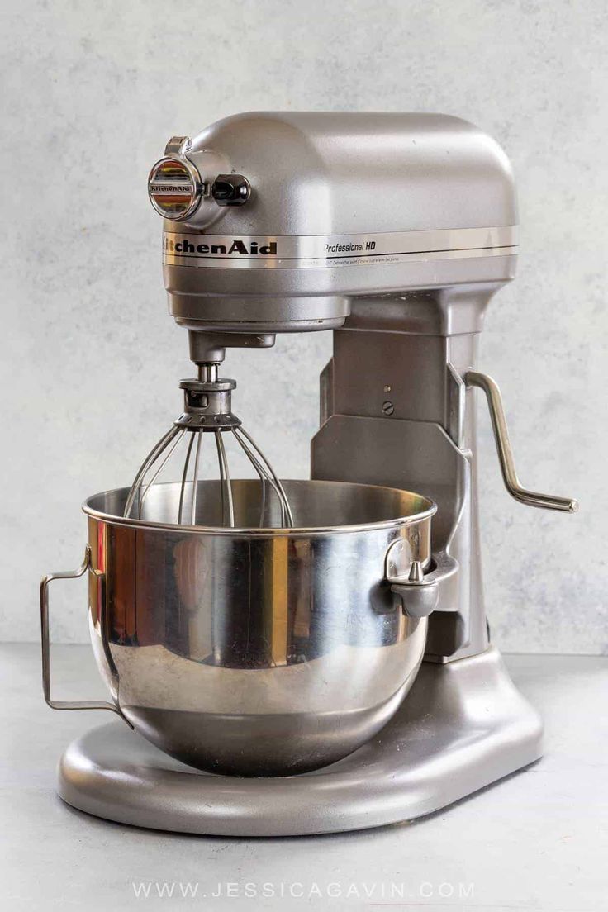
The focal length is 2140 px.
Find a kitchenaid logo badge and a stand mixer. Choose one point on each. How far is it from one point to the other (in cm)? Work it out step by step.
Kitchenaid logo badge: at (217, 248), depth ≈ 124.8 cm
Stand mixer: at (325, 562), depth ≈ 124.7 cm
Offset across the image ≈ 19.3 cm
Depth offset = 124.8 − 124.7 = 0.1 cm
Total distance = √(offset across the image² + depth offset²) = √(19.3² + 0.1²) = 19.3 cm
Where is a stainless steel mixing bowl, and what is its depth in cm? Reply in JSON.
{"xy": [255, 623], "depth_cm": 124.3}
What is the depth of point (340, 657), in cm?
126.1
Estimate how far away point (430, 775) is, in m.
1.329
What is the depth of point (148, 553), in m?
1.254
